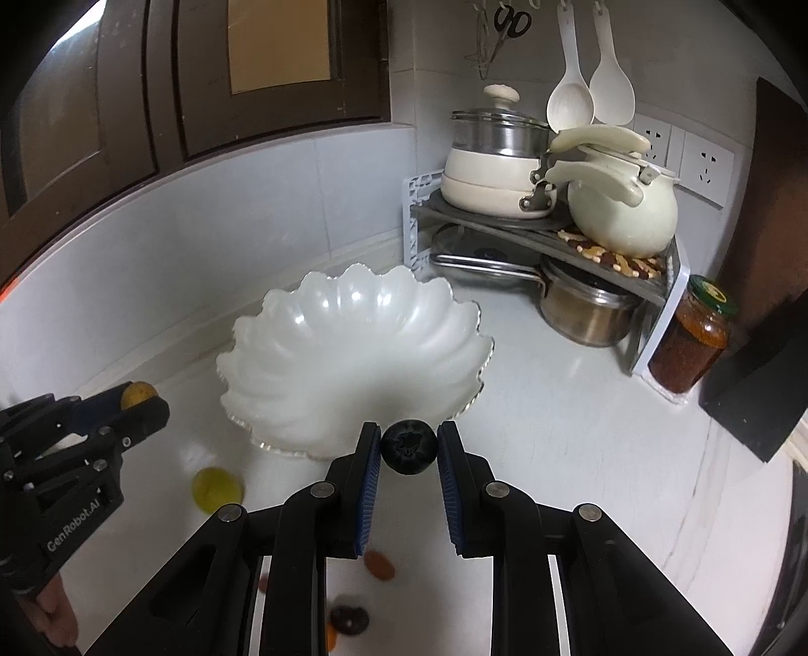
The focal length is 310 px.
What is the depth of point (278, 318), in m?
0.363
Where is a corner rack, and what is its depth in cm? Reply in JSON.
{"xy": [551, 237], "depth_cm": 34.3}
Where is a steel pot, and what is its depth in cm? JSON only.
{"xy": [586, 308], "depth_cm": 34.4}
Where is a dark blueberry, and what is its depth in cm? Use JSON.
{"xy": [408, 447], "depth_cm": 11.0}
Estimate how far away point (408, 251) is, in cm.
48.2
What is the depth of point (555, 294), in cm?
37.6
